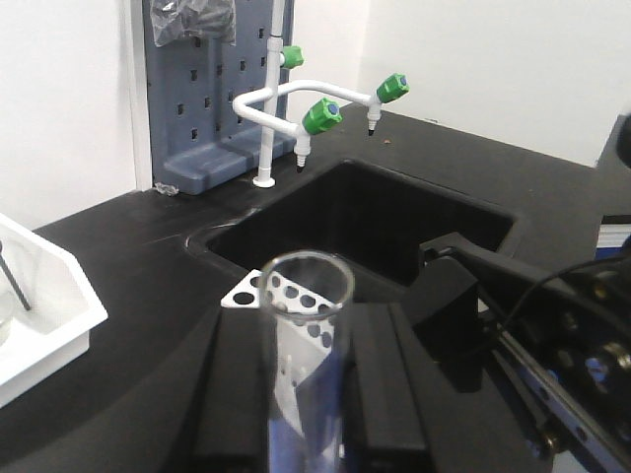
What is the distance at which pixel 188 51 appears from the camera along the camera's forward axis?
2.750ft

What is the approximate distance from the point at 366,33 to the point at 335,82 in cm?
17.3

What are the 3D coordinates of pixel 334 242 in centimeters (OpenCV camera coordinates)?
(7.5, 6.3, 118.8)

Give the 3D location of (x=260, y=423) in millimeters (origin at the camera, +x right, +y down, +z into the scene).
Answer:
(-7, 35, 82)

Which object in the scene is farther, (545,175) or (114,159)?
(545,175)

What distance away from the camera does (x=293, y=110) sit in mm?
1276

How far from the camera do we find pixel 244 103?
79.3 centimetres

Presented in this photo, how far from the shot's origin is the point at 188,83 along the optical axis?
0.87m

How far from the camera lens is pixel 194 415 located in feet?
0.26

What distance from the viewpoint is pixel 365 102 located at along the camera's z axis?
35.14 inches

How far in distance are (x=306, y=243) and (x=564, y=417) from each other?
89.6 cm

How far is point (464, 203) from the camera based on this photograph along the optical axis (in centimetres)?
98.4

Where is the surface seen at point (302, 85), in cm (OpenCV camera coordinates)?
(-0.4, -25.0, 91.9)

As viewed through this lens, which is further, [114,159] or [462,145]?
[462,145]

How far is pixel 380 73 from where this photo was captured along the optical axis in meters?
1.45

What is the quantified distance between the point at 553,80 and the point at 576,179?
0.25 m

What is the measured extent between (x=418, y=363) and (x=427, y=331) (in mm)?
144

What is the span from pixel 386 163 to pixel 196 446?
1.08m

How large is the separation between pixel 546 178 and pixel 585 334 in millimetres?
1069

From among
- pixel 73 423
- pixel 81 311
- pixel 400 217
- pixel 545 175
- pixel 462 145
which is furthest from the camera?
pixel 462 145

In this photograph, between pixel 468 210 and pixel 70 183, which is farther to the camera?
pixel 468 210

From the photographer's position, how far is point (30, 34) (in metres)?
0.64

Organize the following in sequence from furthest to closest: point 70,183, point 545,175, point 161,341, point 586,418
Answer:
point 545,175, point 70,183, point 161,341, point 586,418
